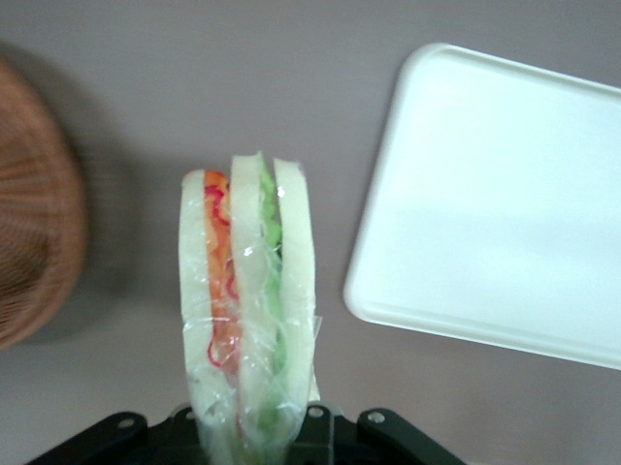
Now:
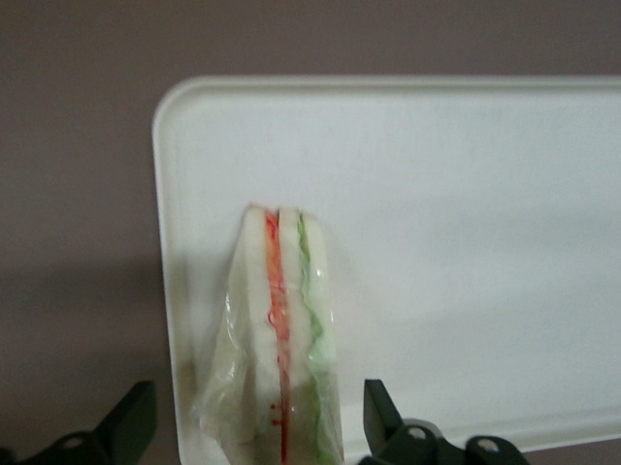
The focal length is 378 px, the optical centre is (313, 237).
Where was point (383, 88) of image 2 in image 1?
[557, 84]
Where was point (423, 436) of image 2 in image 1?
on the gripper
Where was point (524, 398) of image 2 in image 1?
[565, 329]
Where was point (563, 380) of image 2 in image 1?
[597, 326]
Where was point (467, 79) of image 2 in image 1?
out of view
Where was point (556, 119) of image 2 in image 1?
out of view
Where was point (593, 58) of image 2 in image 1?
out of view
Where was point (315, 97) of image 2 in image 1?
[506, 79]
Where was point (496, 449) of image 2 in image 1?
on the gripper
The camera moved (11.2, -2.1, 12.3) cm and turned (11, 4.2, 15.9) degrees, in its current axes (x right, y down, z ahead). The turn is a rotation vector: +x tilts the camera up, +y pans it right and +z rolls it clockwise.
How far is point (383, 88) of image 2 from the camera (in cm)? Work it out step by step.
Same point in image 1: (557, 84)
Lens distortion: small
Corrected for the turn = (557, 84) rotated by (-11, -4.2, -15.9) degrees = (469, 117)
Shift in x = 469 − 383 = 86 px
Pixels from centre = 469 − 313 = 156 px
Depth = (focal length × move right − pixels from centre × move ahead) ÷ shift = (378 × 11.2 − 156 × 12.3) ÷ 86 = (4233.6 − 1918.8) ÷ 86 = 2314.8 ÷ 86 = 26.9 cm
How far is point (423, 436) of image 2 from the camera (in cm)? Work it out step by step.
Same point in image 1: it moves with the camera, so can't triangulate
Estimated depth ≈ 10.3 cm
